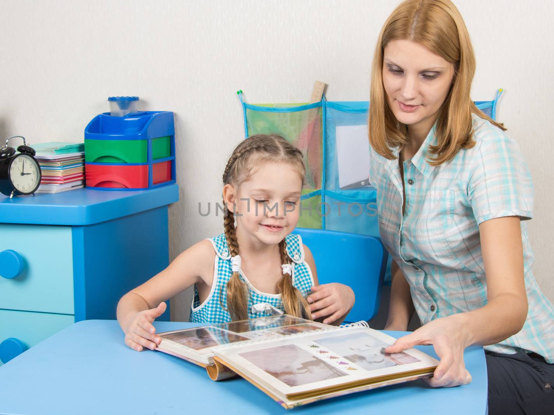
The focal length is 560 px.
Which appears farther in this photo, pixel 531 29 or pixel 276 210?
pixel 531 29

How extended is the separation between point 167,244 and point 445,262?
0.91 meters

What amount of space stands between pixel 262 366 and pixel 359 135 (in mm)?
1035

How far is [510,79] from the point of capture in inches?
59.7

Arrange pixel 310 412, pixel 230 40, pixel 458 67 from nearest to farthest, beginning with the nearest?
1. pixel 310 412
2. pixel 458 67
3. pixel 230 40

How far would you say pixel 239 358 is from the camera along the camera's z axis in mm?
714

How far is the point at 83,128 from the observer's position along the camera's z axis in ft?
6.18

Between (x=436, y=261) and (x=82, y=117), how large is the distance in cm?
125

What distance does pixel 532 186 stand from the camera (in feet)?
3.65

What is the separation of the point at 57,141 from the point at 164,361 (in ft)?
4.28

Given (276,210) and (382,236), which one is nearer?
(276,210)

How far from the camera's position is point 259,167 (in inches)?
46.4

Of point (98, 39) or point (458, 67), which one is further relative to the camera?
point (98, 39)

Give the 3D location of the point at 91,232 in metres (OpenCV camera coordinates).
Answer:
(-0.45, 0.06, 1.37)

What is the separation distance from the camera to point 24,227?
4.49 ft

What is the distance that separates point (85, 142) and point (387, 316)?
1.03 metres

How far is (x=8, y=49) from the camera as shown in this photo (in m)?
1.89

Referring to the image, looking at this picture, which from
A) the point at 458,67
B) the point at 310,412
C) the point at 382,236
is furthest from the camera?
the point at 382,236

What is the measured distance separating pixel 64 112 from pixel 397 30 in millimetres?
1209

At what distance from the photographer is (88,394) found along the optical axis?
714 millimetres

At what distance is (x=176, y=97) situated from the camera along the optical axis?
178 centimetres

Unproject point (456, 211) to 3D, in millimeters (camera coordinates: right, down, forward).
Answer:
(377, 8, 1180)

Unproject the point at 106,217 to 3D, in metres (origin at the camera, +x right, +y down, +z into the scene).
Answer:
(-0.43, 0.03, 1.41)
